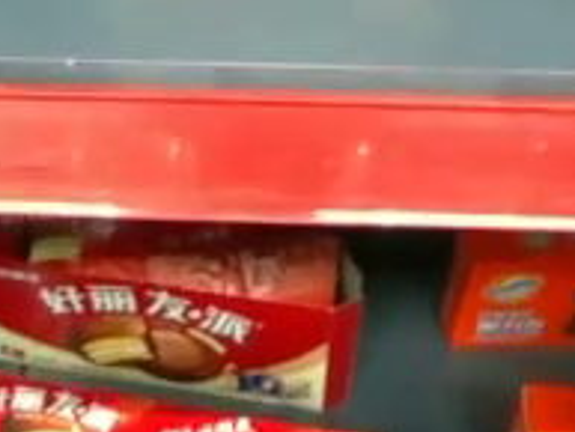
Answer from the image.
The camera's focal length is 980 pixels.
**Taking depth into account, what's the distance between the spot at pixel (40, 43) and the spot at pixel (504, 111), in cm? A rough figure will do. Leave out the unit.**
14

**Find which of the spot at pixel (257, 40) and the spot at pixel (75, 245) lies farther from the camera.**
spot at pixel (75, 245)

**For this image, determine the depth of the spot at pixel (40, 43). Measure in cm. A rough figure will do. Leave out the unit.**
30

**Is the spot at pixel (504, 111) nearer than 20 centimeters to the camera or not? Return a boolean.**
False

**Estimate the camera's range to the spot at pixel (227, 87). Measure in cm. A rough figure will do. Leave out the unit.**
30

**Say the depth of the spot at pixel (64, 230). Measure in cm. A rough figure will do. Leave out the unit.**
65

